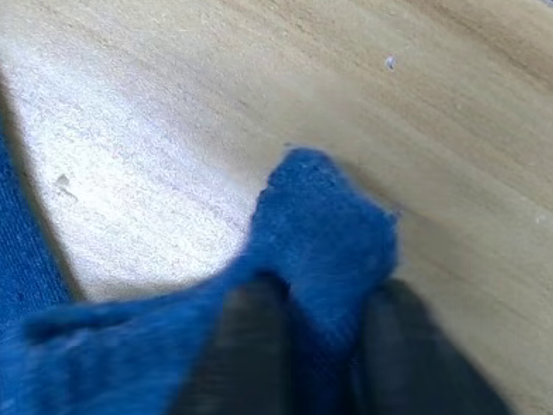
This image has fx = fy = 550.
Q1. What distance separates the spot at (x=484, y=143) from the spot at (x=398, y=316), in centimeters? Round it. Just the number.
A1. 6

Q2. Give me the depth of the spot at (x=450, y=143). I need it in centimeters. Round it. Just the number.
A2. 12

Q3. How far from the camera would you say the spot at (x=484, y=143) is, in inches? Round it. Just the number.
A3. 5

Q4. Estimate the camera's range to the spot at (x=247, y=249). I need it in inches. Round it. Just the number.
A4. 4

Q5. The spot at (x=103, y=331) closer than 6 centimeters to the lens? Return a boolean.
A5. false

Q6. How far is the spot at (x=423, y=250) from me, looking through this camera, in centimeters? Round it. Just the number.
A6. 12

